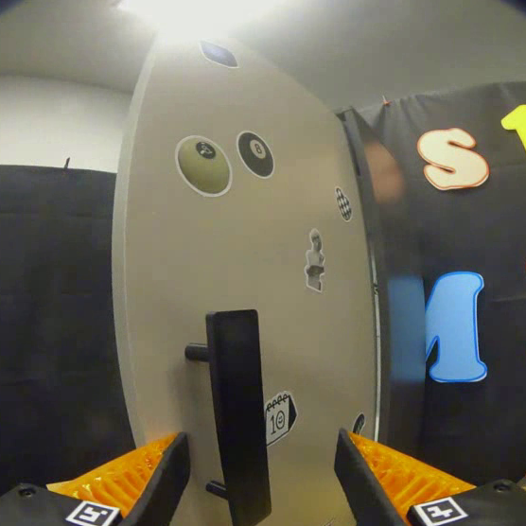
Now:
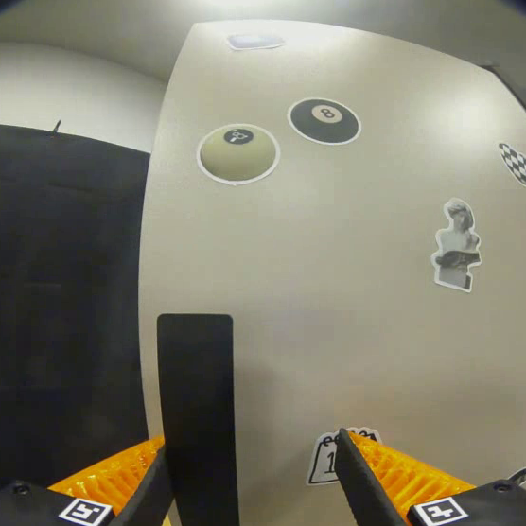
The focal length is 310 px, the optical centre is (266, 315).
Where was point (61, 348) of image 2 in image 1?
[91, 343]
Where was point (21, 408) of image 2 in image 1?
[61, 390]
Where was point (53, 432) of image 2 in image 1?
[86, 408]
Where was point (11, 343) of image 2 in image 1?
[52, 342]
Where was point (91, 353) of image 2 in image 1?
[114, 346]
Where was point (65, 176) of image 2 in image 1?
[81, 208]
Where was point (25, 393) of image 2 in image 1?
[64, 378]
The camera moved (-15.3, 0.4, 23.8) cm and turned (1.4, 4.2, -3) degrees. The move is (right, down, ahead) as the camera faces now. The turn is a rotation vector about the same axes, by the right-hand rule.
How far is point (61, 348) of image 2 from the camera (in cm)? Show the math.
Match in image 1: (91, 343)
Lens distortion: too large to triangulate
Estimated depth ≈ 72.8 cm
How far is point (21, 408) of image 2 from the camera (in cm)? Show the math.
Match in image 1: (61, 390)
Lens distortion: too large to triangulate
Estimated depth ≈ 60.1 cm
